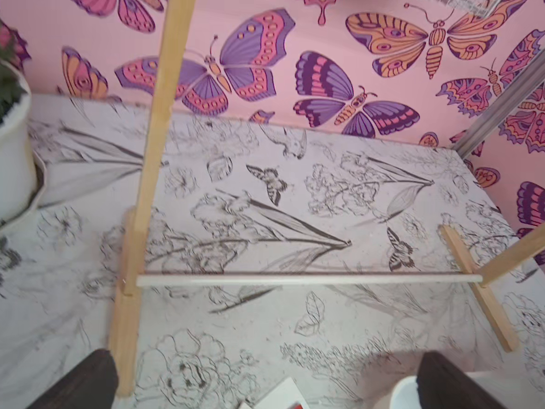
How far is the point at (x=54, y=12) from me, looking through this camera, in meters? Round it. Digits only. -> 0.47
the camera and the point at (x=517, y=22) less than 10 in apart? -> Nope.
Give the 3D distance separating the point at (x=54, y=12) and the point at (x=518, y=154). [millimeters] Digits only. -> 1026
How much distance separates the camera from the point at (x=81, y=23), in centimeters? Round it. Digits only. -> 49
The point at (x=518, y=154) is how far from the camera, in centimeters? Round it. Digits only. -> 79
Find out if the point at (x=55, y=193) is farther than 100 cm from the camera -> Nope.
